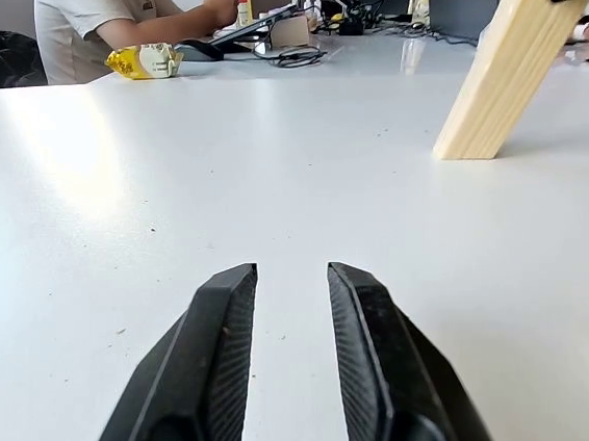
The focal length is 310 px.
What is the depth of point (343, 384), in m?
0.08
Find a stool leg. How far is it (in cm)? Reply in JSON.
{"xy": [491, 74], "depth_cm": 17.6}
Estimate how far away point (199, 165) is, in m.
0.23
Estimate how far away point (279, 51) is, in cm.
69.7
